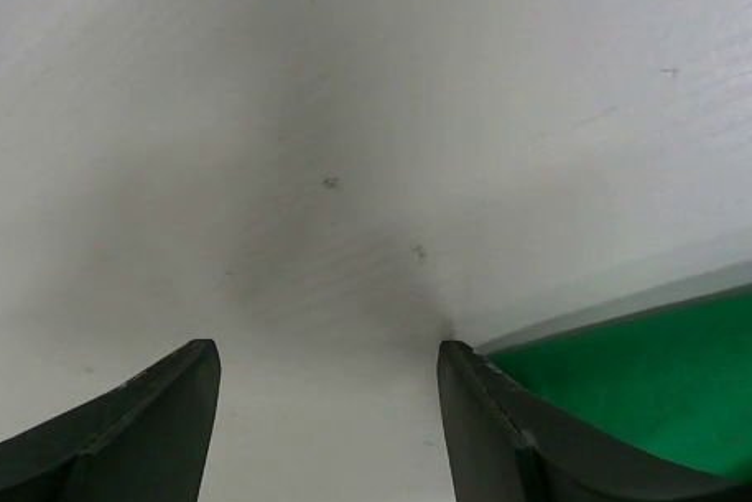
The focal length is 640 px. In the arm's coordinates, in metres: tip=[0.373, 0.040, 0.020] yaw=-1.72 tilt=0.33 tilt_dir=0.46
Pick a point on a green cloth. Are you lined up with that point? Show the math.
Green cloth: at (739, 385)
Going straight down, the gripper lands at: (332, 331)
Gap right in the image: about 0.092 m
Gap up in the image: about 0.002 m
Image right, in the arm's axes = (cos(yaw), sin(yaw)) = (cos(-1.72), sin(-1.72)) = (-0.149, -0.989)
Image up, in the arm's axes = (-sin(yaw), cos(yaw)) = (0.989, -0.149)
Move = gap right * image right + gap up * image up = 0.092 * (-0.149, -0.989) + 0.002 * (0.989, -0.149) = (-0.012, -0.091) m
New position = tip + move = (0.373, 0.040) + (-0.012, -0.091) = (0.361, -0.051) m
Distance to move = sqrt((-0.012)^2 + (-0.091)^2) = 0.092 m
Lined up (within 0.02 m)? 0.092 >= 0.02, so no
